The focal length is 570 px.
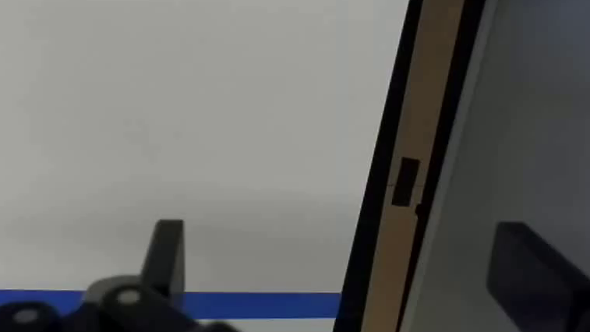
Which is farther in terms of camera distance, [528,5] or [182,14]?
[528,5]

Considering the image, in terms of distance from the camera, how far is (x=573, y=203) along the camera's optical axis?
1.137 metres

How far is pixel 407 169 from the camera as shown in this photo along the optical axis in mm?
1621

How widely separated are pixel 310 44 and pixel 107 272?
8.59 inches

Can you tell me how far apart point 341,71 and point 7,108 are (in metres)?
0.229

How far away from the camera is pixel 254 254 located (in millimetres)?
440

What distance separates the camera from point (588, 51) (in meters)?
1.167

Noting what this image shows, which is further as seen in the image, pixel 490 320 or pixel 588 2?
pixel 490 320

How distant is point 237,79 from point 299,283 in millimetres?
175

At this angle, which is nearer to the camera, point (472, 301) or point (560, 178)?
point (560, 178)

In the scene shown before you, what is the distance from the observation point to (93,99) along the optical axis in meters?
0.361

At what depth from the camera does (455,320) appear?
4.786 feet

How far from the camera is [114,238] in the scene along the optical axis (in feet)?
1.294

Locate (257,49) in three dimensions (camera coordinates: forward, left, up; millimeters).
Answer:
(392, 26, 80)

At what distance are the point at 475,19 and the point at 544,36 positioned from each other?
0.871 feet

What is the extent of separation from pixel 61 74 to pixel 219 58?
0.103 meters

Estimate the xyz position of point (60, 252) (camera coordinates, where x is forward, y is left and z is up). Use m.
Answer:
(0.383, 0.164, -0.061)

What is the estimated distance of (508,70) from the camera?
1.376 m

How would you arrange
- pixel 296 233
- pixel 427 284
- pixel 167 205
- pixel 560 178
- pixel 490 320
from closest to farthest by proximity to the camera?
pixel 167 205
pixel 296 233
pixel 560 178
pixel 490 320
pixel 427 284

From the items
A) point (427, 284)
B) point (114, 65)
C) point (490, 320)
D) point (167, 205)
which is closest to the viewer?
point (114, 65)

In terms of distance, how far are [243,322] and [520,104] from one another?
105.1cm

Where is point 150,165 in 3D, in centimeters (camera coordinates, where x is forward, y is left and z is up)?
(38.8, 10.1, 0.0)

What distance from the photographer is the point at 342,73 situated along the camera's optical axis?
1.378 ft
